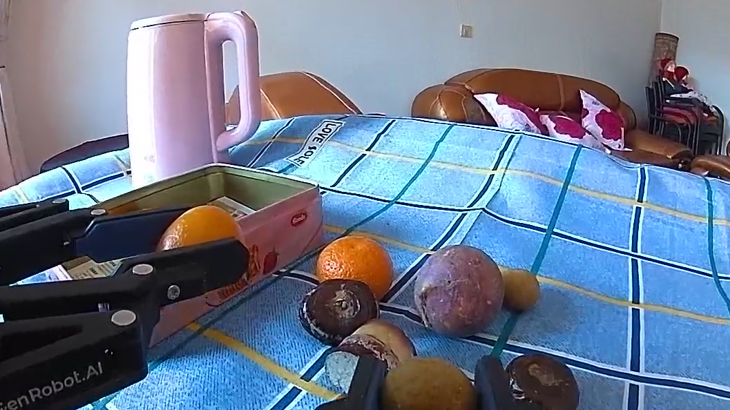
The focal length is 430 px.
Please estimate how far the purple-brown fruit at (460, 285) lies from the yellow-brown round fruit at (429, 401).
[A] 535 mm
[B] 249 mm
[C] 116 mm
C
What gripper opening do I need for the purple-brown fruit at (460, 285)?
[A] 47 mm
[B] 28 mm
A
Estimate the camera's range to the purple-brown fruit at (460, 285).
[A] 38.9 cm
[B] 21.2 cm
B
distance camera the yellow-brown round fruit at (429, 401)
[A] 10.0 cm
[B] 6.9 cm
A
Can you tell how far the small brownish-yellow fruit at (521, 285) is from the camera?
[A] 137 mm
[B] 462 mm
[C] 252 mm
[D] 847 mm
C
